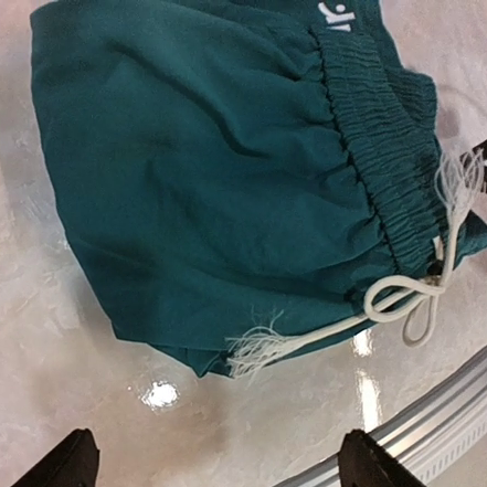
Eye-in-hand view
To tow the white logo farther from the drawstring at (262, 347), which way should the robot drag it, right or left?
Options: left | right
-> right
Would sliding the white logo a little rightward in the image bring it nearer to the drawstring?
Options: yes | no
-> no
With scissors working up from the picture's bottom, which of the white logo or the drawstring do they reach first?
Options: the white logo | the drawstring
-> the drawstring
